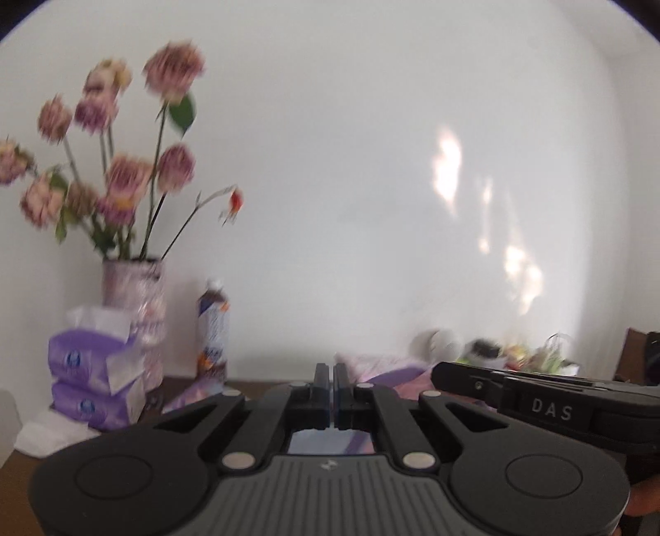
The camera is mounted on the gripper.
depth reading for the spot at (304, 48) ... 0.512 metres
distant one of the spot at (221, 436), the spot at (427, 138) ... the spot at (427, 138)
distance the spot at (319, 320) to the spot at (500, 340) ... 0.564 metres
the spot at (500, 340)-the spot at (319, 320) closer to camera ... the spot at (319, 320)
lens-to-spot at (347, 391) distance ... 0.117 metres
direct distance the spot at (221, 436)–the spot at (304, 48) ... 0.740 metres
